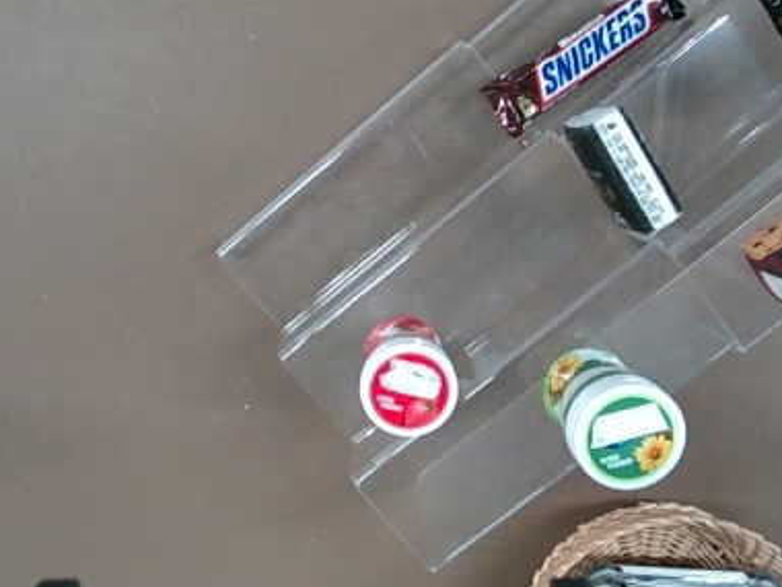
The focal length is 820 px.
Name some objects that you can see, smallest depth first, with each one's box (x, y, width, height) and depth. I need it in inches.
white jar with green label: [543, 348, 142, 142], 14.4 in
white jar with red label: [358, 317, 101, 120], 15.6 in
small black box: [564, 107, 117, 128], 17.0 in
clear plastic bin: [354, 249, 381, 319], 22.8 in

